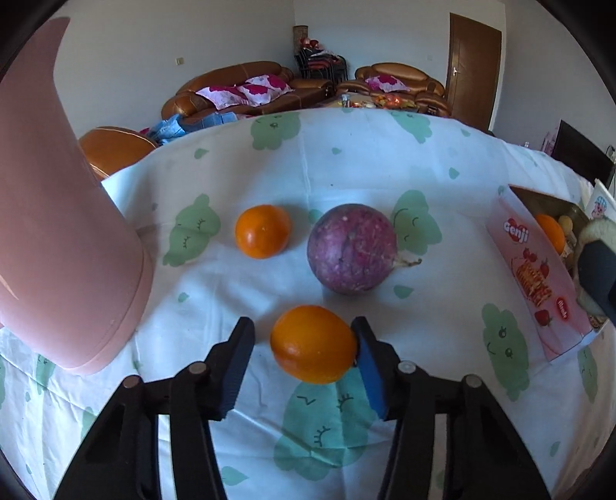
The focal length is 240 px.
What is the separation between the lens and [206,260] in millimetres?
160

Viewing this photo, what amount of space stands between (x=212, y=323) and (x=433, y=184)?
21.3cm

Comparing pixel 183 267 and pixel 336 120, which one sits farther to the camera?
pixel 336 120

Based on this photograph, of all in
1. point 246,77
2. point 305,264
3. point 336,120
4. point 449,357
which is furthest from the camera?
point 246,77

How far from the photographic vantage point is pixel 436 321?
0.400ft

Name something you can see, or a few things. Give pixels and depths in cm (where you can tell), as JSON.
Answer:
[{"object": "round purple fruit", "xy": [352, 249], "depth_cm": 11.1}, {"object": "orange", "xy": [314, 344], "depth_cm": 9.3}, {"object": "pink kettle", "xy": [58, 231]}]

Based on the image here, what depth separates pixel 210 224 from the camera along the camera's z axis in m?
0.17

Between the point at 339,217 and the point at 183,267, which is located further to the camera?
the point at 183,267

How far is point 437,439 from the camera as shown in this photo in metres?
0.08

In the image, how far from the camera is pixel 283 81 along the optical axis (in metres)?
2.27

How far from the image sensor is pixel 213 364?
7.7 centimetres

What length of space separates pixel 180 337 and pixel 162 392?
66 millimetres

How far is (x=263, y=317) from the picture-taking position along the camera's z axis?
5.20 inches

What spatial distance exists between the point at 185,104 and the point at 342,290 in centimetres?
237.7

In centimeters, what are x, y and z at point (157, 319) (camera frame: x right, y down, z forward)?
(-9.6, 3.7, 13.4)

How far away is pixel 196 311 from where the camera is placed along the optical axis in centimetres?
13.5

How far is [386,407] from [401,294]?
3.47 inches

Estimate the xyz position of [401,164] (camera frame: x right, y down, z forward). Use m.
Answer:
(0.089, -0.088, 0.184)
